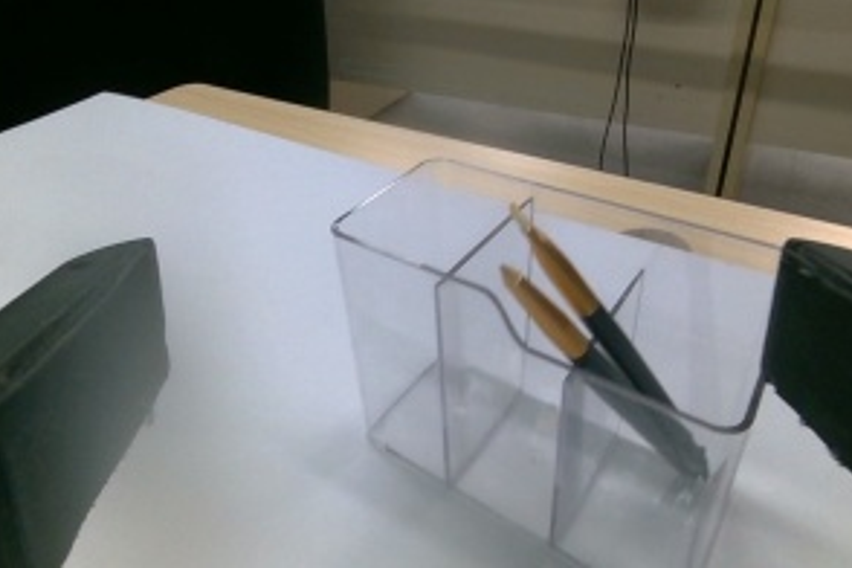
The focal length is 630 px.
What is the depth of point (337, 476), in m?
0.240
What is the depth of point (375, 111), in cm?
220.5
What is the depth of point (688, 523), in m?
0.166
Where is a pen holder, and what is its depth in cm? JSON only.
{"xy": [497, 415], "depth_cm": 19.4}
